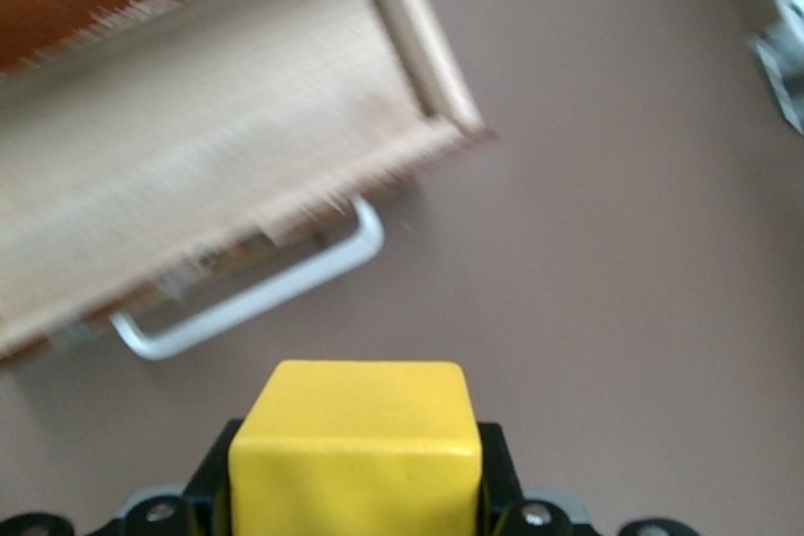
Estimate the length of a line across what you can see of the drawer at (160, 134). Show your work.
Real size ≈ 13.5 cm
Edge pixels: (108, 17), (216, 259)
Size in pixels = √((216 − 108)² + (259 − 17)²) = 265 px
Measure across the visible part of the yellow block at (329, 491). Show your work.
Real size ≈ 4.7 cm
Edge pixels: (231, 491), (476, 491)
Size in pixels = 476 − 231 = 245 px
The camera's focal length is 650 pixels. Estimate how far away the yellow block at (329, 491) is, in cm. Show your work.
Distance from the camera = focal length × real size ÷ size in pixels = 650 × 4.7 ÷ 245 = 12.5 cm
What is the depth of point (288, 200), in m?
0.39
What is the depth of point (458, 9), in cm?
55.7
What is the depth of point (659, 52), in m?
0.59
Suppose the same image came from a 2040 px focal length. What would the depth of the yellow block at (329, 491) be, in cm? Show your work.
Distance from the camera = focal length × real size ÷ size in pixels = 2040 × 4.7 ÷ 245 = 39.1 cm
